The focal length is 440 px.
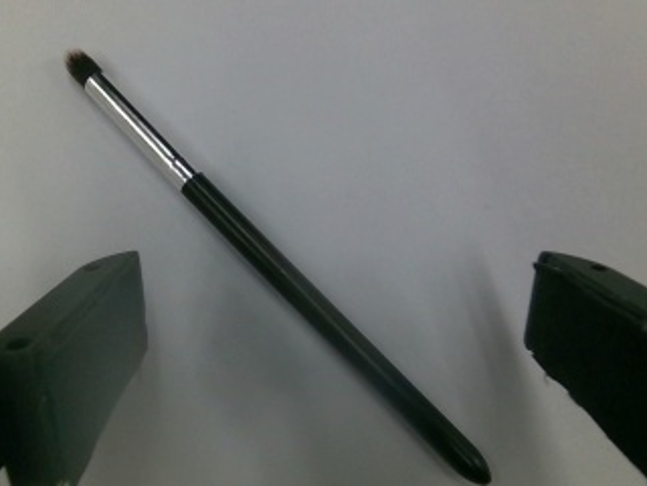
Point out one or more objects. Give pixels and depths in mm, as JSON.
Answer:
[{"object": "slim makeup brush", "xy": [271, 266], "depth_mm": 110}]

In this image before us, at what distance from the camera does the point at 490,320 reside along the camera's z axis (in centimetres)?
11.5

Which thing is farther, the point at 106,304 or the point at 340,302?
the point at 340,302

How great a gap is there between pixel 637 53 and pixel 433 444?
4.76 inches

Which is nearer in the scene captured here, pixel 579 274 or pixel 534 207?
pixel 579 274

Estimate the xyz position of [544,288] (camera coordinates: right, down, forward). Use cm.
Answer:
(4.0, 0.8, 8.3)

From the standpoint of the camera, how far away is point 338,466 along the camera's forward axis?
0.352 ft

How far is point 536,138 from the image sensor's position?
123mm

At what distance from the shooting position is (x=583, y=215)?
120 millimetres

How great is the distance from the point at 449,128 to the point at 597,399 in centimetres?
7.5

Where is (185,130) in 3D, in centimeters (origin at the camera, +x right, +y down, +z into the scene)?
(-3.8, -3.1, 11.9)

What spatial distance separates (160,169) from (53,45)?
0.166 feet

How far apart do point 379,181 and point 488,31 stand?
0.180ft

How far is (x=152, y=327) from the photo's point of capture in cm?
11.0

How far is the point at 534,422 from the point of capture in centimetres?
11.1

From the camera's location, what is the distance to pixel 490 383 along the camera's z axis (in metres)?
0.112

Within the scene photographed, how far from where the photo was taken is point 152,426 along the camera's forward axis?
107 millimetres

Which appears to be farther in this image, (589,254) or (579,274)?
(589,254)
